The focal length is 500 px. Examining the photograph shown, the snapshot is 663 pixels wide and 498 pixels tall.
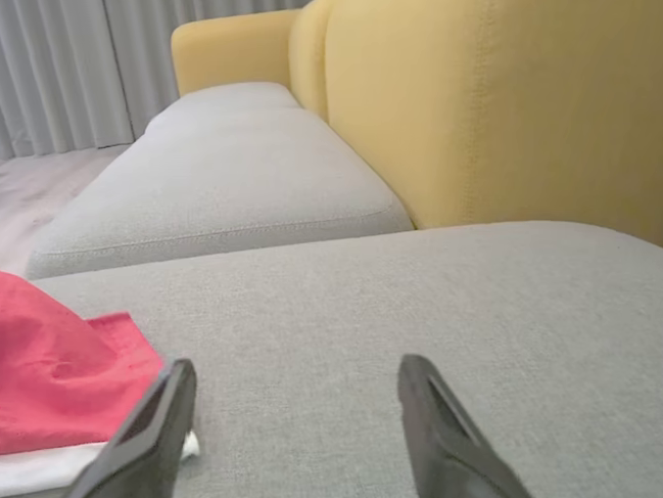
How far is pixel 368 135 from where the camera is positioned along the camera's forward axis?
109.1 cm

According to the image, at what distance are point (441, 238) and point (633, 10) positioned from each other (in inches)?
13.64

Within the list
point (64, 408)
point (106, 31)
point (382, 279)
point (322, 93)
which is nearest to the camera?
point (64, 408)

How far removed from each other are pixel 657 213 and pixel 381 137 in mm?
453

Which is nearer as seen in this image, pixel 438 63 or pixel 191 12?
pixel 438 63

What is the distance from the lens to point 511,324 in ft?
1.075

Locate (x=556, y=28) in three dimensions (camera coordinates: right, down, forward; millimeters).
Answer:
(238, -232, 596)

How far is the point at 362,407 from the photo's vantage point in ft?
0.840

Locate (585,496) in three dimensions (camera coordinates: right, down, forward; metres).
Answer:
(0.108, 0.104, 0.206)

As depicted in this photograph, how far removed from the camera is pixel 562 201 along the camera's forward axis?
0.662 metres

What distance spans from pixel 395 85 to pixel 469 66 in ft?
0.863

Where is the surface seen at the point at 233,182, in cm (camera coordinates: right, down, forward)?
(-15.5, -10.3, 81.0)

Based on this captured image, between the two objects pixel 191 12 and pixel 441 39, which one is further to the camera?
pixel 191 12

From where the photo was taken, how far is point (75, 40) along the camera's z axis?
350.7cm

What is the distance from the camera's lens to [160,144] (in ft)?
3.822

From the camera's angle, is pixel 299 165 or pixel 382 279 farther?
pixel 299 165

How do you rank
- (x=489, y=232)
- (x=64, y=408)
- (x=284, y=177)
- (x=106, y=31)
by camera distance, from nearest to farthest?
(x=64, y=408)
(x=489, y=232)
(x=284, y=177)
(x=106, y=31)

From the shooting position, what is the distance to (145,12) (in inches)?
140.94

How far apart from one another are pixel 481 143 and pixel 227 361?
46.6 cm

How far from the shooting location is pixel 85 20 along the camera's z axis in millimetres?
3489

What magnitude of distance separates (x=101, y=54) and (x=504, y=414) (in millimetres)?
3980

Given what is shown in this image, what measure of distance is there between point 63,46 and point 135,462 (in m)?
4.113

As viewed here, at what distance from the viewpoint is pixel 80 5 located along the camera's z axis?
135.97 inches
